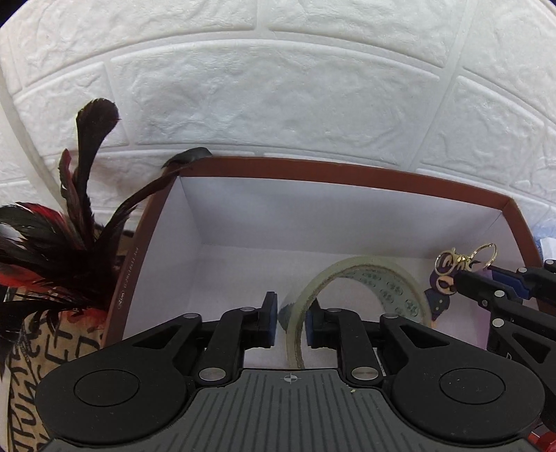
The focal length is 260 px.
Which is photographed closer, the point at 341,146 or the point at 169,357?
the point at 169,357

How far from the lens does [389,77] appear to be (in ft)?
0.366

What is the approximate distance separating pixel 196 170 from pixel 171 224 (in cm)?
4.1

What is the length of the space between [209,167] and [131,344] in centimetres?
12.7

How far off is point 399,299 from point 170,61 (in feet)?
0.621

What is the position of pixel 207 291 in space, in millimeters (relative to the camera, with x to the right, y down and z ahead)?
(-72, 48, 219)

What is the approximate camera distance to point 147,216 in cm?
13.4

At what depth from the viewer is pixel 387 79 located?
0.113m

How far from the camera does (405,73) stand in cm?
10.8

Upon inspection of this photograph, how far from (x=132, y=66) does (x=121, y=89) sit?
19 mm

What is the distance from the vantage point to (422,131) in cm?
13.7

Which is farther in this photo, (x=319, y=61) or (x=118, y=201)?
(x=118, y=201)

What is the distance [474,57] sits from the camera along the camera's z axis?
88 millimetres

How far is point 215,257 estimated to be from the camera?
0.777 feet

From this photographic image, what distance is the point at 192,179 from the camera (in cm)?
17.3

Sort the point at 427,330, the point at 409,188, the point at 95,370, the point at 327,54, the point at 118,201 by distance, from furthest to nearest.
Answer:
the point at 118,201
the point at 409,188
the point at 327,54
the point at 427,330
the point at 95,370

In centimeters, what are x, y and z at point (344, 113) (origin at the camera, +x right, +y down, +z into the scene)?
(3.2, -7.0, 13.4)

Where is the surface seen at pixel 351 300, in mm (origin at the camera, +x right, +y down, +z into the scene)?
(55, 57, 220)

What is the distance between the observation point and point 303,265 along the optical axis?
9.50 inches

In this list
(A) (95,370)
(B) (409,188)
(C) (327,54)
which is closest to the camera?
(A) (95,370)

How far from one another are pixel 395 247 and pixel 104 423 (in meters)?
0.248

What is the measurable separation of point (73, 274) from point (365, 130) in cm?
19.1

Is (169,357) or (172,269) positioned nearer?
(169,357)
